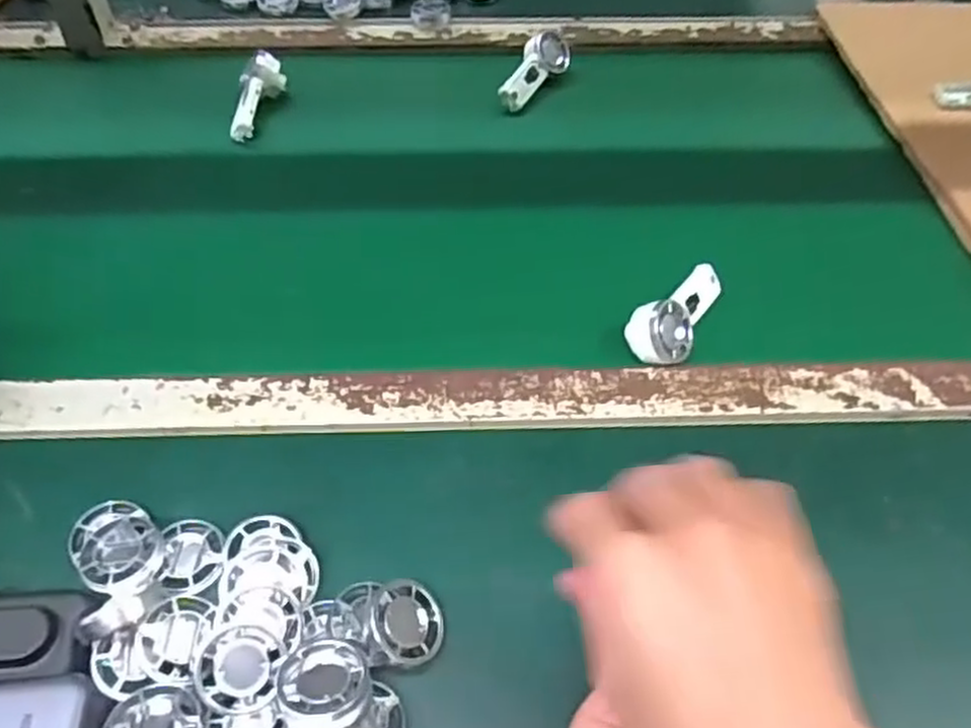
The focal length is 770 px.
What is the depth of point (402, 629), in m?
0.366
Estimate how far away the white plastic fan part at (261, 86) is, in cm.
66.5
